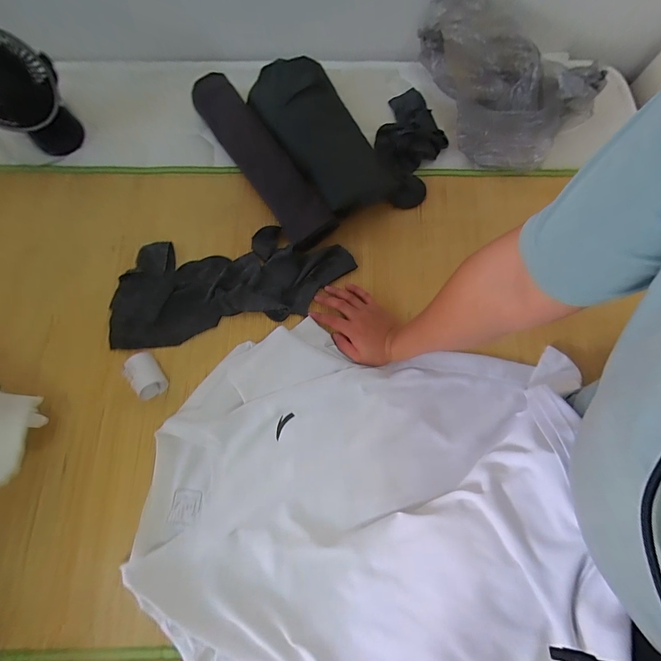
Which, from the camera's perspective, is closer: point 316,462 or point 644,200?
point 644,200

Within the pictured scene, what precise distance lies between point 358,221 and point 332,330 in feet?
0.660

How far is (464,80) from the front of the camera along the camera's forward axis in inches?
26.64

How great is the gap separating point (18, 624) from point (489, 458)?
2.142 feet

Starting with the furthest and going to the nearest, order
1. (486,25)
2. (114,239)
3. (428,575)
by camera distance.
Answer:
(486,25)
(114,239)
(428,575)

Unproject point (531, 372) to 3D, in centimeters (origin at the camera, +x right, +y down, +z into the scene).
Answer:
(32.5, 6.9, 54.3)

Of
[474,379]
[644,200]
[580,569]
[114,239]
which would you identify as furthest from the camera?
[114,239]

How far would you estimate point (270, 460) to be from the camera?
491 mm

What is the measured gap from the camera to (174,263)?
1.909 ft

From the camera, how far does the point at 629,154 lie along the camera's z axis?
21.4 centimetres

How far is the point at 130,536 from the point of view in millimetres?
477

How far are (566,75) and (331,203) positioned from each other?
0.496 meters

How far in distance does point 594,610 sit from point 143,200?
0.823m

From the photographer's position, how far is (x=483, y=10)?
701mm

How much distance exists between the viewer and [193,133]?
669 mm

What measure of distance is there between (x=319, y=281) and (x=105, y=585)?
528 millimetres

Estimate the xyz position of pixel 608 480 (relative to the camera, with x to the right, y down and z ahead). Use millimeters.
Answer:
(226, 122, 272)

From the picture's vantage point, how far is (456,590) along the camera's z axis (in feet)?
1.216

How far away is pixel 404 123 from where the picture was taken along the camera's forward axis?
2.115ft

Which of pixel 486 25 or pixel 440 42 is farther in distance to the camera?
pixel 486 25

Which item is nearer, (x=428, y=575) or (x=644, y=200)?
(x=644, y=200)

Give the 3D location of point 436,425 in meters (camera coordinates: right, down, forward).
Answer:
(0.164, 0.147, 0.522)

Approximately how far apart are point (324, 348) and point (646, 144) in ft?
1.343
